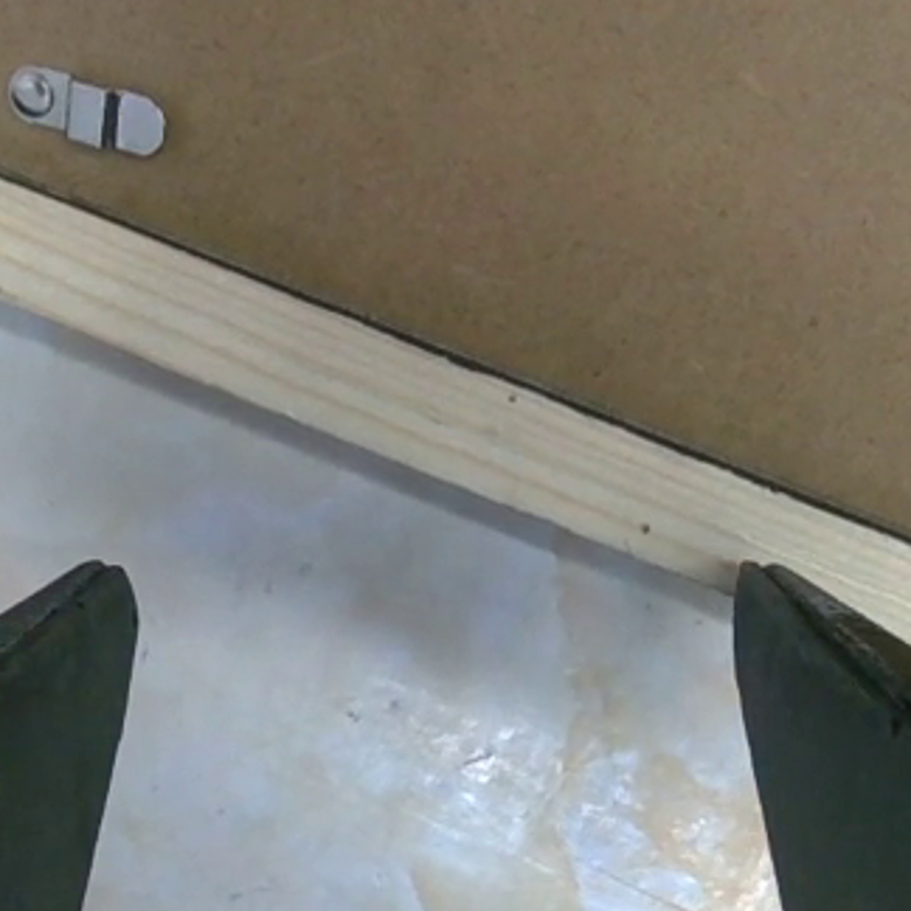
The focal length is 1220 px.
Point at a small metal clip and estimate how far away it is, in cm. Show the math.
Location: (108, 119)
Endpoints: (10, 89), (163, 135)
Size in pixels = √((163 − 10)² + (135 − 89)²) = 160 px
Actual size ≈ 2.2 cm
Depth = focal length × actual size / size in pixels = 1220 × 2.2 / 160 = 16.8 cm
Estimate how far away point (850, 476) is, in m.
0.157
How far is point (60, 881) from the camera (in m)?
0.120
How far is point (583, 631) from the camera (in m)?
0.177
